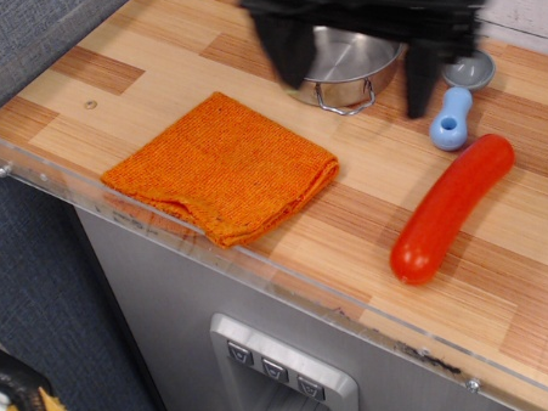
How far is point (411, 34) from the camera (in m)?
0.278
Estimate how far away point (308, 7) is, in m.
0.294
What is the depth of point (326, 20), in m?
0.295
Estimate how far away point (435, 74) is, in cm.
28.2
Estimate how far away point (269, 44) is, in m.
0.305
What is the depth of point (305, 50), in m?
0.326
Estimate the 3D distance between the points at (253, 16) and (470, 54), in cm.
8.7
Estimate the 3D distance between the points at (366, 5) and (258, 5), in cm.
4.2
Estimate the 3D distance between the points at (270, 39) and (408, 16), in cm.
5.9
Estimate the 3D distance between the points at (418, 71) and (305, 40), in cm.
6.2
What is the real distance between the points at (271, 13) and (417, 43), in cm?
5.9
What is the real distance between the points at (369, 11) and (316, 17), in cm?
2.3
